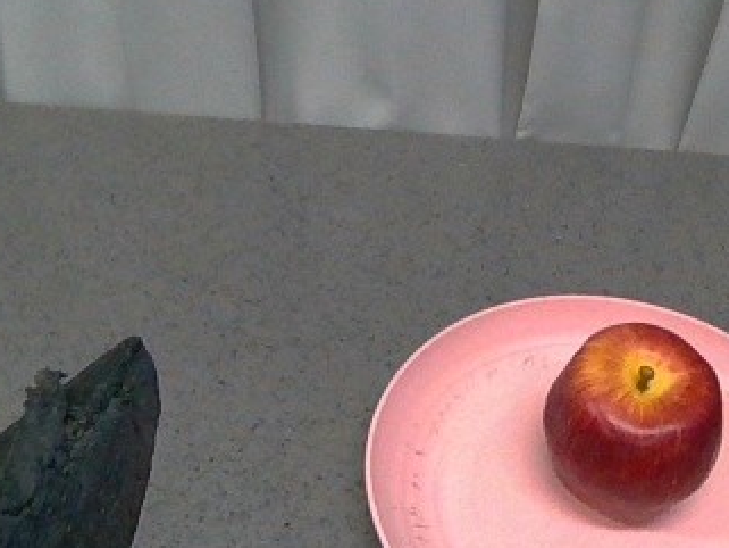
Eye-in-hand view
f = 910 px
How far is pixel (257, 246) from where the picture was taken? 59.4 centimeters or so.
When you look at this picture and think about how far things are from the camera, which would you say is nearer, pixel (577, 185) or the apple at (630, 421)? The apple at (630, 421) sits closer.
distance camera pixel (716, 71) I'd say 63.6 centimeters.
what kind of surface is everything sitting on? it's a flat grey speckled surface, like a tabletop or counter.
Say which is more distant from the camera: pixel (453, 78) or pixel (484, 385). Pixel (453, 78).
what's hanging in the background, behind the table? a pale grey curtain
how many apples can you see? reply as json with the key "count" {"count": 1}
